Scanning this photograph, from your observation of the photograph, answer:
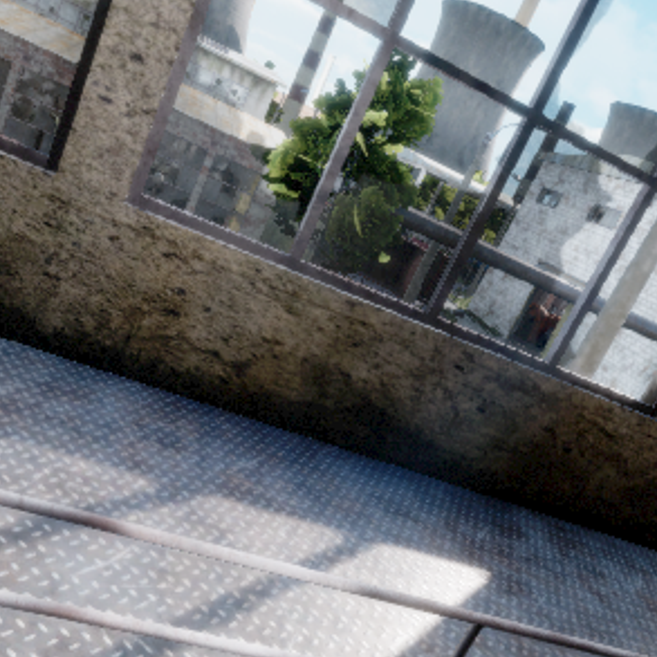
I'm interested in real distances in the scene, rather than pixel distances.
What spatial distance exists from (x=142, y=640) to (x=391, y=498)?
6.81 ft

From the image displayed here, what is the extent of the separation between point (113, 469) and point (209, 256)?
1.33 metres

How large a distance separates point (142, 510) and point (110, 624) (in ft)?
4.14

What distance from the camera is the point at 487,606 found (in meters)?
3.38

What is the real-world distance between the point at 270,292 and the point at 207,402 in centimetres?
75

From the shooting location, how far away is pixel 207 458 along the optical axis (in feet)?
11.7

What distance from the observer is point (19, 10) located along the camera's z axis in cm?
2657

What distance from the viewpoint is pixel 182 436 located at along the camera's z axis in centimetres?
369

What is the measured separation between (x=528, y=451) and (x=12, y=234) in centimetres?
338

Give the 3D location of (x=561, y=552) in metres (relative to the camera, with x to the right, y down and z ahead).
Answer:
(1.47, 1.43, 4.42)

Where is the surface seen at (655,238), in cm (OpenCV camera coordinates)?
(435, -117, 961)

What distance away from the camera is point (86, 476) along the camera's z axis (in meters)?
2.97

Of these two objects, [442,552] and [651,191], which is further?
[651,191]

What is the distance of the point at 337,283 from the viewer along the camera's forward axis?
4.20 metres

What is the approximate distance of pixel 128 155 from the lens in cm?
370

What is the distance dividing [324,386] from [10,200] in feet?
6.42

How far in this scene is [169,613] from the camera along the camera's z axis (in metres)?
2.40

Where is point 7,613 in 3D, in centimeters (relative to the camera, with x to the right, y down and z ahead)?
(-96, 86, 211)

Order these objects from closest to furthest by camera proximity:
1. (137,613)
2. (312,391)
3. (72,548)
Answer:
(137,613)
(72,548)
(312,391)

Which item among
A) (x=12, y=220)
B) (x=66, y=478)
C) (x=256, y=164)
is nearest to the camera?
(x=66, y=478)

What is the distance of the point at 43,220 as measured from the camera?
3.72 m

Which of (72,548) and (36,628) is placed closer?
(36,628)

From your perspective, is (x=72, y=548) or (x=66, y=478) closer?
(x=72, y=548)
